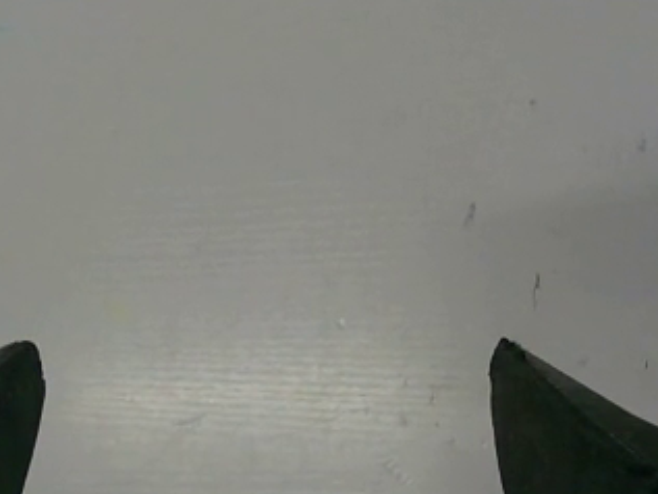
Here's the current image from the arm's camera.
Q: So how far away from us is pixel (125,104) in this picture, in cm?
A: 36.7
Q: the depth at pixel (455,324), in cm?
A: 29.5
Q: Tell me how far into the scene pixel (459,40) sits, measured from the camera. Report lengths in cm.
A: 32.1
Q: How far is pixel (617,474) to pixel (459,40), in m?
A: 0.255
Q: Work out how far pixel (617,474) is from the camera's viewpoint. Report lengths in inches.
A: 3.5
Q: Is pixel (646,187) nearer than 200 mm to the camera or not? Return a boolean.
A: False
